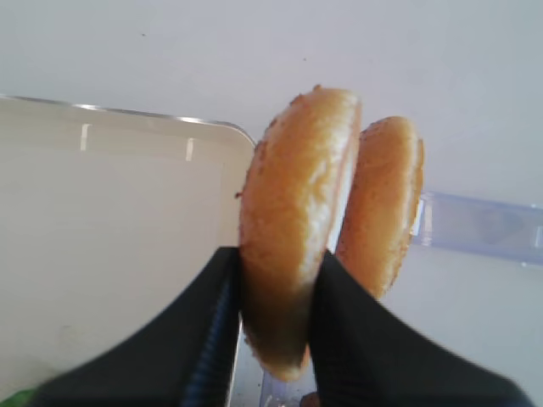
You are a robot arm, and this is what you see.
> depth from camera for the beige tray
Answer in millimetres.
around 294 mm
